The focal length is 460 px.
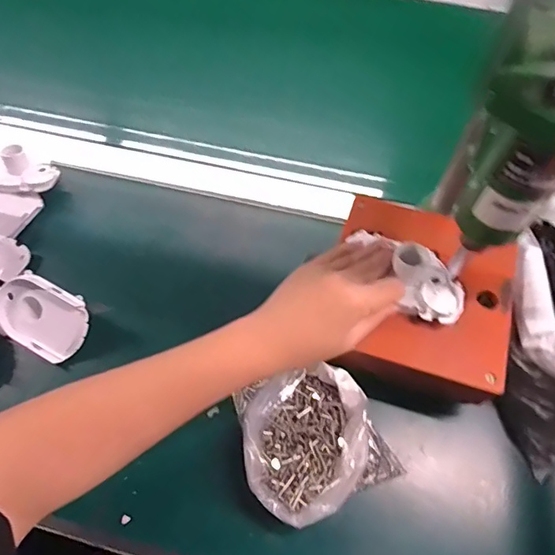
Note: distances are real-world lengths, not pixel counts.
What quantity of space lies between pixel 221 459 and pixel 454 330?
222 millimetres

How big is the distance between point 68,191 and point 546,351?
0.50 metres

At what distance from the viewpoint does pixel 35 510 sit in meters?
0.29

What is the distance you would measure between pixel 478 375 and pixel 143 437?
25.2 cm

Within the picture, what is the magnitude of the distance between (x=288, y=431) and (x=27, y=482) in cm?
18.3

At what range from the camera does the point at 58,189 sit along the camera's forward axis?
0.52 metres

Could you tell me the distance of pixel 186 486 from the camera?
0.38 meters

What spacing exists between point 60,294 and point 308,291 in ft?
0.77

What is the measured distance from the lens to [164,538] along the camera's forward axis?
36.5 cm

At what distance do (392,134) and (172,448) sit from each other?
949 millimetres

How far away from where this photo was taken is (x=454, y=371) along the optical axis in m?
0.36

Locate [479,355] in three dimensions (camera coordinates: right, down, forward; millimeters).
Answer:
(159, 62, 362)

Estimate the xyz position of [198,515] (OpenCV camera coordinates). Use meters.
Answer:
(-0.064, 0.194, 0.374)

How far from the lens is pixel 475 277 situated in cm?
39.3

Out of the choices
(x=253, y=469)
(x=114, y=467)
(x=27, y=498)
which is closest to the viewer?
(x=27, y=498)

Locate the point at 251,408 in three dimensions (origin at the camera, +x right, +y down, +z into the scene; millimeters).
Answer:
(-21, 106, 373)

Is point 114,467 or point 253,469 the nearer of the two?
point 114,467

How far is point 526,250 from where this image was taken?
408mm

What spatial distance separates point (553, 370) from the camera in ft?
1.19

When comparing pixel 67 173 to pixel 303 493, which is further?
pixel 67 173

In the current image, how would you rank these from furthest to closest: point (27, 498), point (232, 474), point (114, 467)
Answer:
1. point (232, 474)
2. point (114, 467)
3. point (27, 498)

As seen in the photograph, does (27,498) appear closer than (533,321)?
Yes

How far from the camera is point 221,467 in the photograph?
391 millimetres
